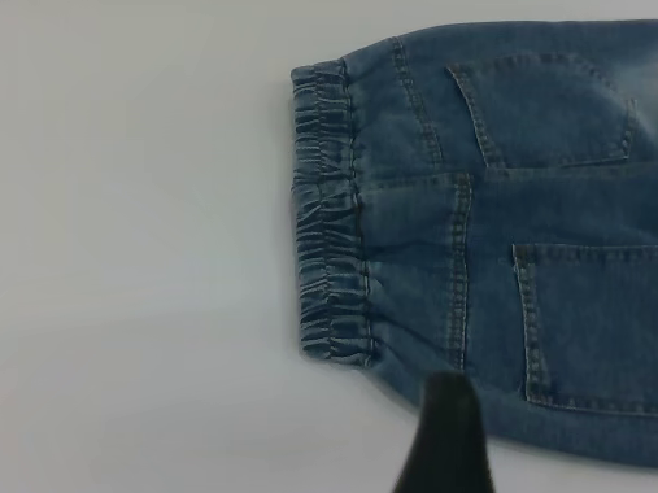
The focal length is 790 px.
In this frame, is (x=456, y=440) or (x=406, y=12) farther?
(x=406, y=12)

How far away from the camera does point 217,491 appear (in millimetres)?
431

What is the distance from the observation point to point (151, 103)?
1.984 feet

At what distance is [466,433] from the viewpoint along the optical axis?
10.4 cm

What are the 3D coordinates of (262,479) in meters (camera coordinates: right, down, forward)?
(-0.036, 0.127, 0.435)

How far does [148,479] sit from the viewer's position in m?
0.434

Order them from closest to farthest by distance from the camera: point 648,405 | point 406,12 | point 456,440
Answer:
point 456,440 → point 648,405 → point 406,12

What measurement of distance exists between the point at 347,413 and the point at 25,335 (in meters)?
0.198

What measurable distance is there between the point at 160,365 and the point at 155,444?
0.049m

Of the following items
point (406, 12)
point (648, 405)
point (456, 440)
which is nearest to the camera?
point (456, 440)

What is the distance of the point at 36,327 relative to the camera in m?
0.488

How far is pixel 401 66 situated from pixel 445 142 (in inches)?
3.25

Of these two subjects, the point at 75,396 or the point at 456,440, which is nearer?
the point at 456,440

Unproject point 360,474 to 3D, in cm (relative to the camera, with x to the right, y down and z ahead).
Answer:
(1.7, 12.6, 43.8)

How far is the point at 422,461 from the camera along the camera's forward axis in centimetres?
9.7

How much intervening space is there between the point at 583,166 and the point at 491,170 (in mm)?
65

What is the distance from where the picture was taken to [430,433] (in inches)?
4.11

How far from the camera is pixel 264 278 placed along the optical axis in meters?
0.512

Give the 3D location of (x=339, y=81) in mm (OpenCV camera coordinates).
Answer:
(8, -125, 602)

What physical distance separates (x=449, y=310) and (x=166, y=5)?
370mm

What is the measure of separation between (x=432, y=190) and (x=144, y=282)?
197 millimetres

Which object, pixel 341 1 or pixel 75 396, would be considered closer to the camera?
pixel 75 396

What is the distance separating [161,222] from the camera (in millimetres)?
537
